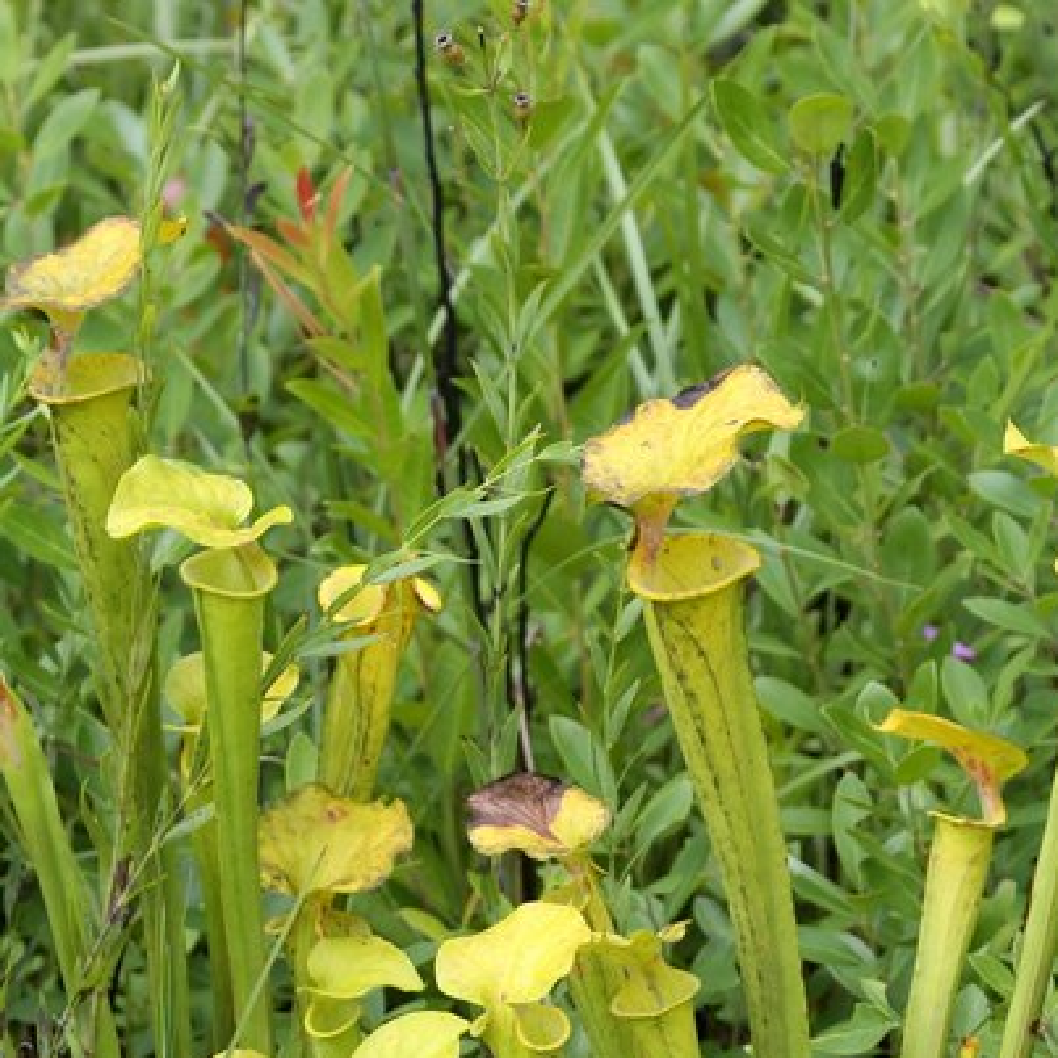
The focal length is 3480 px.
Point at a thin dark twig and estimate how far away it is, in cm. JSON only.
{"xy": [526, 631], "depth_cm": 222.8}
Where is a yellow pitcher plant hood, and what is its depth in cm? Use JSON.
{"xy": [686, 439], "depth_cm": 161.5}
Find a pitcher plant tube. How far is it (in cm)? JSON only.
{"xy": [725, 760], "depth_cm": 166.5}
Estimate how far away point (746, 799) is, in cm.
167.2
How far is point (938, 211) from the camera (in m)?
2.434
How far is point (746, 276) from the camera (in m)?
2.607
